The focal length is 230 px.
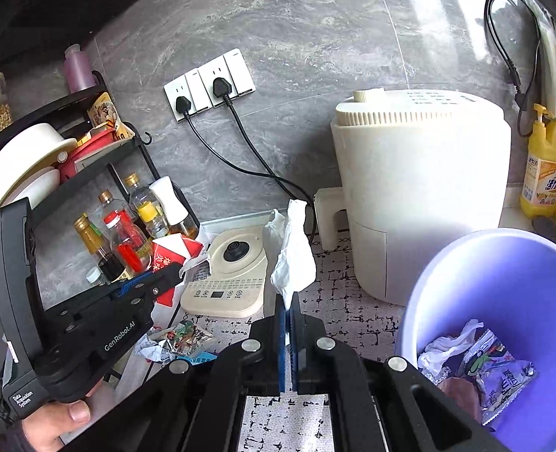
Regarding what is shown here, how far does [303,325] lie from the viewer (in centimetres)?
9.1

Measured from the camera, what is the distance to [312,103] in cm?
35.7

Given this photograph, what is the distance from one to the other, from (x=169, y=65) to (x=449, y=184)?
0.493m

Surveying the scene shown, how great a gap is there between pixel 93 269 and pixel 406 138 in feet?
1.975

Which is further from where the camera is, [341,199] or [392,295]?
[341,199]

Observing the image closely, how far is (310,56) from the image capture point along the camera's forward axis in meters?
0.305

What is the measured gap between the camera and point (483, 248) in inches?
5.32

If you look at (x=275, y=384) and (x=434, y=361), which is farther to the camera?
(x=434, y=361)

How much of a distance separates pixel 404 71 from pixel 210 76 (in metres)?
0.334

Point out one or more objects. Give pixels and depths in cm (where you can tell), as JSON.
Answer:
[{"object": "purple trash bin", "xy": [453, 266], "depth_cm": 13.9}, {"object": "cream air fryer", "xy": [423, 191], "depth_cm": 17.4}, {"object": "red carton", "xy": [173, 253], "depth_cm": 18.1}, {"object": "blue-and-white tablet box", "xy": [203, 358]}, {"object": "white crumpled tissue", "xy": [292, 255], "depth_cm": 12.5}, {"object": "crumpled snack wrapper", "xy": [181, 336], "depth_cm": 32.1}]

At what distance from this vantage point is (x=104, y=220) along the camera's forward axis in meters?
0.363

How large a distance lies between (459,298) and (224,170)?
1.494 feet

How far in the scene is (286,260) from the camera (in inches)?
4.86

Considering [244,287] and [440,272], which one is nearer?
[440,272]

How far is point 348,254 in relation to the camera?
1.312 feet

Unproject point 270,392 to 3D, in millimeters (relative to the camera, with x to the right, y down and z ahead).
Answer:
(-3, 55, 63)

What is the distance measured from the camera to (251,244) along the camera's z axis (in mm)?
471

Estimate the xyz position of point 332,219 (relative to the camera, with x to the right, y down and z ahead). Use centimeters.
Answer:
(8.3, -1.0, 35.3)
